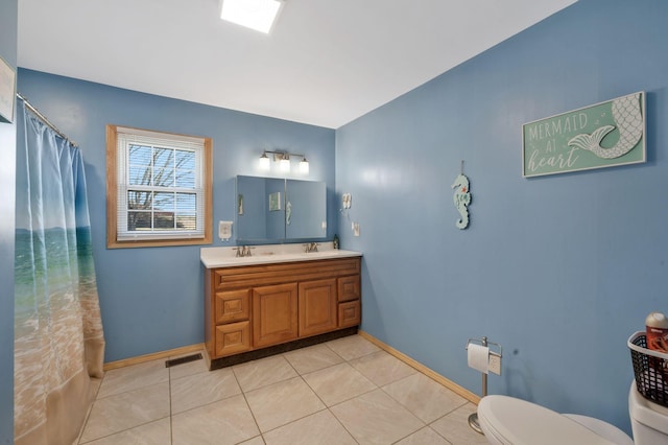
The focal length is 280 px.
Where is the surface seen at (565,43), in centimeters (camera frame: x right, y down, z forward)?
(128, -99, 157)

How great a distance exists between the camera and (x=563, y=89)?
1.58 metres

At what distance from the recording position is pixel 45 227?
1676 mm

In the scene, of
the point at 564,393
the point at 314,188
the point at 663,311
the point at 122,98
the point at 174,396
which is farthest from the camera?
the point at 314,188

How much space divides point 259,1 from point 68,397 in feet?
8.46

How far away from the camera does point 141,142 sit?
2607mm

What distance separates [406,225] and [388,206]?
30 cm

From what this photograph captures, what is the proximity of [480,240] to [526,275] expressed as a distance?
0.36 m

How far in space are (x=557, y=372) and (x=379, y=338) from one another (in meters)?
1.59

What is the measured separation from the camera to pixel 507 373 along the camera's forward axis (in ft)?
6.00

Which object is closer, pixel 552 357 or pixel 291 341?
pixel 552 357

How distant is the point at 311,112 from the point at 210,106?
1.03 m

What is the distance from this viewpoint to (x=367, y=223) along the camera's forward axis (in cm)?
311

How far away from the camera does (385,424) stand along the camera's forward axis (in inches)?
71.2

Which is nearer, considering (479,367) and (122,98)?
(479,367)

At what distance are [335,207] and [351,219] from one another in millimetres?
346

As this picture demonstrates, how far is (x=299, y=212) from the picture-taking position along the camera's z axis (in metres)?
3.37

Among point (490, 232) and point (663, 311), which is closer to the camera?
point (663, 311)

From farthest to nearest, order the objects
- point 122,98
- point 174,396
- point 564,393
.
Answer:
1. point 122,98
2. point 174,396
3. point 564,393

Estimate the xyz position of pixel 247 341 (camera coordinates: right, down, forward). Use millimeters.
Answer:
(-773, 1064, 2551)

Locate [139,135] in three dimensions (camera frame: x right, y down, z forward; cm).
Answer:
(-177, -79, 259)

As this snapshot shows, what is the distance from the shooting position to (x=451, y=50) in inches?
77.3

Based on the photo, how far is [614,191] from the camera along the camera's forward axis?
4.58 ft
